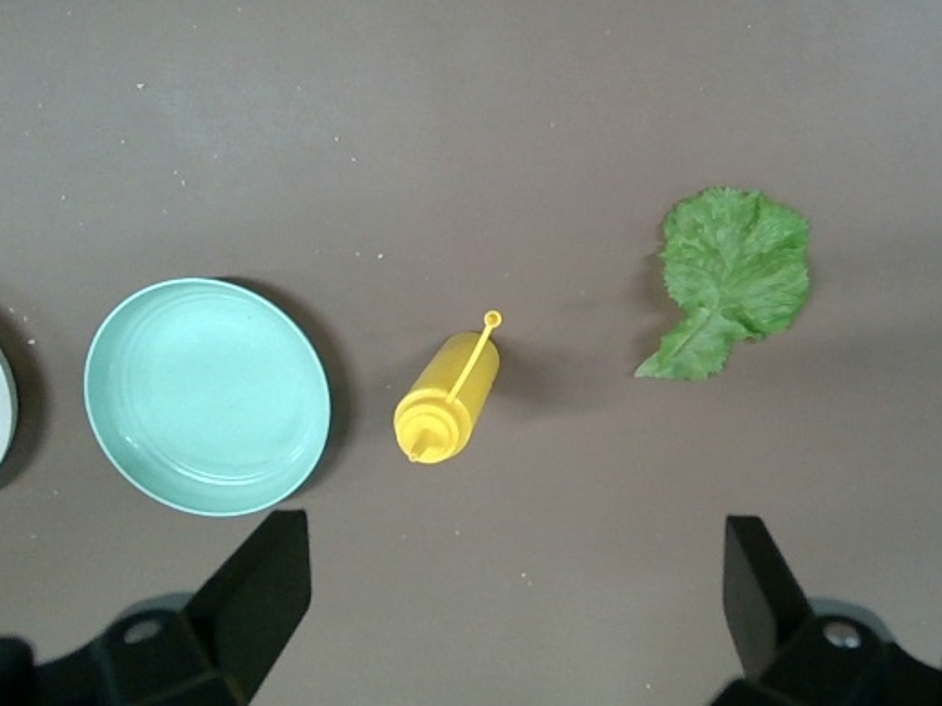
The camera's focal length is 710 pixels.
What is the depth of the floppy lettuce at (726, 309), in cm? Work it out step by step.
Actual span: about 14.4 cm
Opposite edges: (714, 374), (748, 191)
Apparent span = sqrt((748 - 714)^2 + (374 - 191)^2) = 186 px
Distance = focal length * actual span / apparent span = 710 * 14.4 / 186 = 55.0 cm
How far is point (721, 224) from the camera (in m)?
0.54
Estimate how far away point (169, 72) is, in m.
0.54
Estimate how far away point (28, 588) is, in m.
0.62
